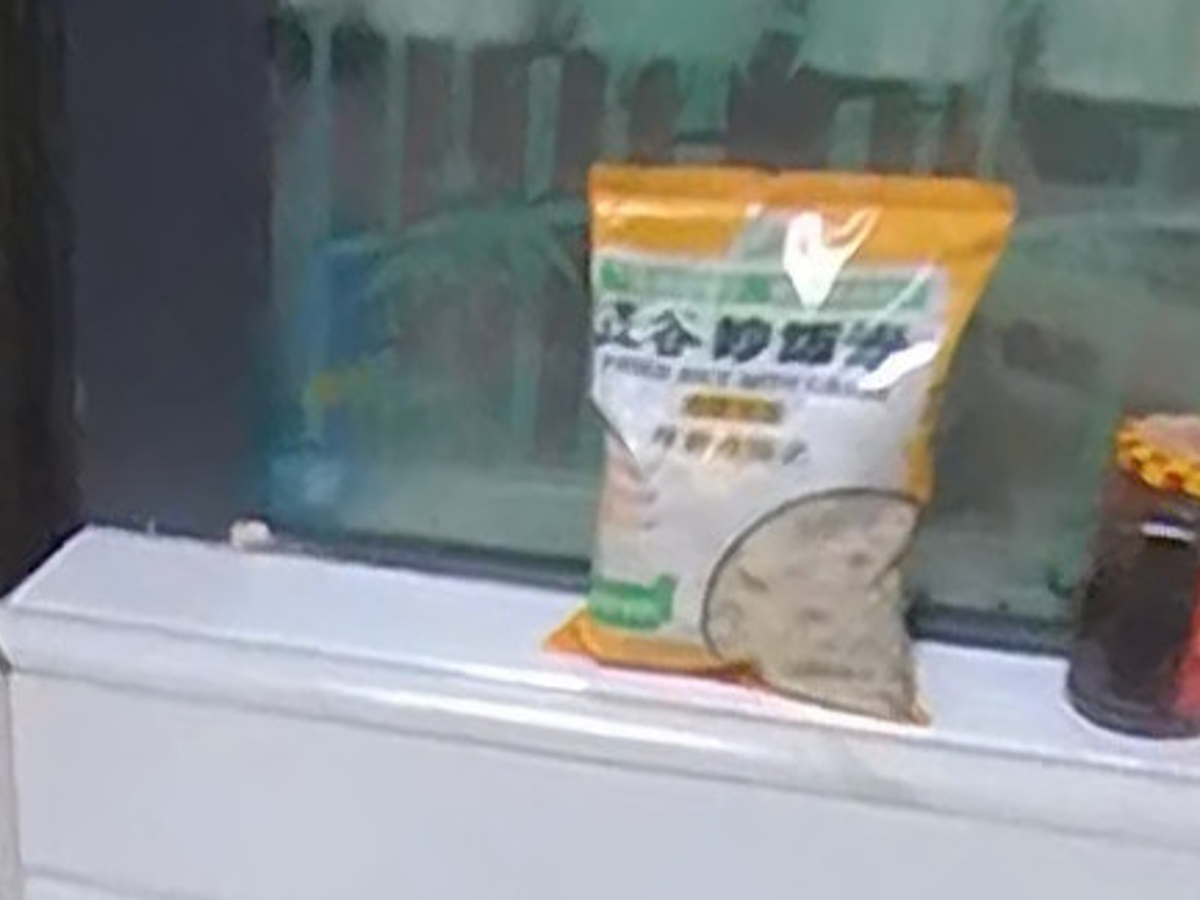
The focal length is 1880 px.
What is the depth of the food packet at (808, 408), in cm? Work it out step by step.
Edge pixels: (808, 172), (719, 680)
Actual size ≈ 19.5 cm
Size in the image = sqrt((808 - 719)^2 + (680 - 172)^2) = 516 px
Distance from the camera = focal length * actual size / size in the image = 1880 * 19.5 / 516 = 71.0 cm
